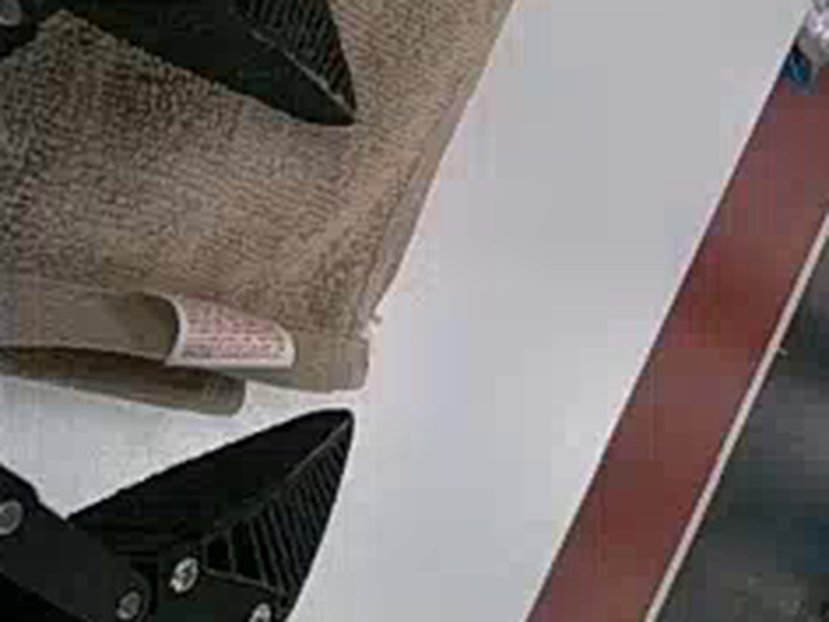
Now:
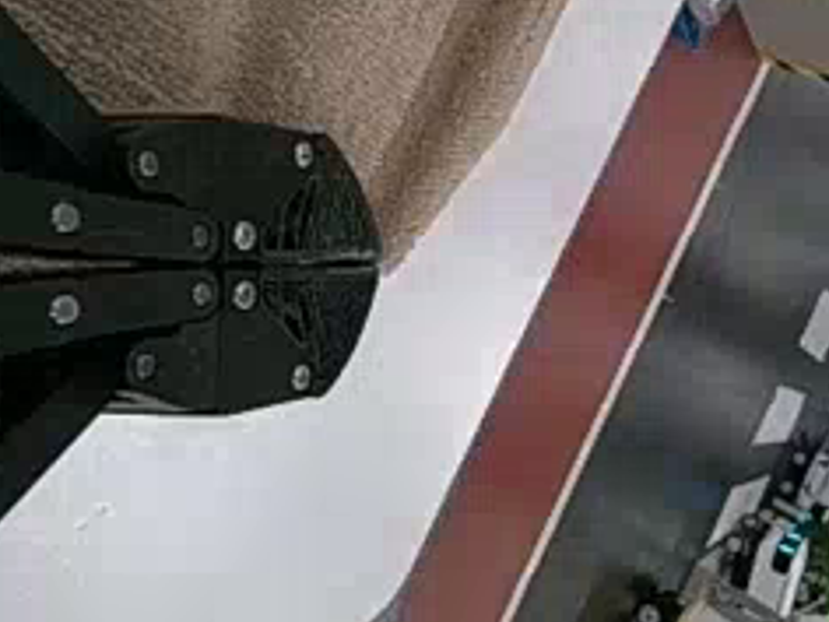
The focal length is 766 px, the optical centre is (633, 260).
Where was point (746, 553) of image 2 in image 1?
out of view
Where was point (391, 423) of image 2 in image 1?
[451, 543]
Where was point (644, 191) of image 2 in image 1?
[756, 240]
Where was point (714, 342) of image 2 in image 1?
out of view
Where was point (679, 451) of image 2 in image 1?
[798, 513]
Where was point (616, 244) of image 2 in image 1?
[727, 295]
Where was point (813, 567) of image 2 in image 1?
out of view
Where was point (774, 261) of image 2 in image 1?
out of view
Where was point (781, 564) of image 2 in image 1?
out of view
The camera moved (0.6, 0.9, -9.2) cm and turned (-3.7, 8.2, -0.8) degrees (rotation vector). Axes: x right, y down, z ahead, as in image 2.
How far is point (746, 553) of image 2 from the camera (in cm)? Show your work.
Match in image 1: out of view, so can't triangulate
Depth by eye ≈ 714.4 cm
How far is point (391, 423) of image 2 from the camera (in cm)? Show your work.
Match in image 1: (451, 543)
Lens distortion: small
Corrected for the turn = (451, 543) rotated by (3.7, -8.2, 0.8) degrees = (332, 496)
Disparity in y = 496 − 423 = 73 px
Pixels from centre = 496 − 260 = 236 px
Depth = (focal length × move down − pixels from centre × move ahead) / disparity = (766 × 0.9 − 236 × (-9.2)) / 73 = (689.4 − (-2171.2)) / 73 = 2860.6 / 73 = 39.2 cm
